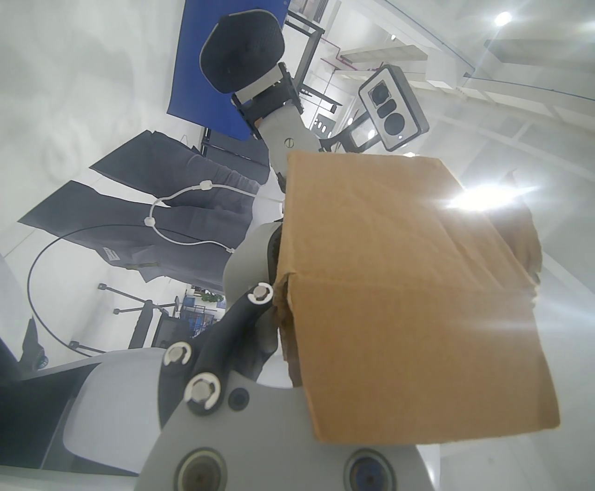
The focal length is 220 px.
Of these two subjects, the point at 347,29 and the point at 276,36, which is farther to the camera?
the point at 347,29

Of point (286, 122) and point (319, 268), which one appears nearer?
point (319, 268)

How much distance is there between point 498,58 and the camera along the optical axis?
14.365 feet

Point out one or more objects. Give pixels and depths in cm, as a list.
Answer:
- carton (409, 297): 6.9 cm

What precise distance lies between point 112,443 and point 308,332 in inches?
17.32

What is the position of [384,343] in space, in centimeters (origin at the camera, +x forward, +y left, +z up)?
(6.3, -2.7, -2.8)

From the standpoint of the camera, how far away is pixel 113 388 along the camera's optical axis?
0.347 m

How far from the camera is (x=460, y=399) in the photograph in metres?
0.056

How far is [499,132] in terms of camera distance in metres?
4.472

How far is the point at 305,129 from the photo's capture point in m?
0.193

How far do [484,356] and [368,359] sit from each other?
3.5 centimetres

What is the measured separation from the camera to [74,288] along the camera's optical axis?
1.448m

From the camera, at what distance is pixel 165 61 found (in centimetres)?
37.8

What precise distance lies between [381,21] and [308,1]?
1.841 m

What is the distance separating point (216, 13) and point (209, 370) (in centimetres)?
61.5

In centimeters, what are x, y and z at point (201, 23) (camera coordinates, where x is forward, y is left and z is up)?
(40.8, 17.2, 43.7)

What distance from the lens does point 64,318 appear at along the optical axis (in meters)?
1.388
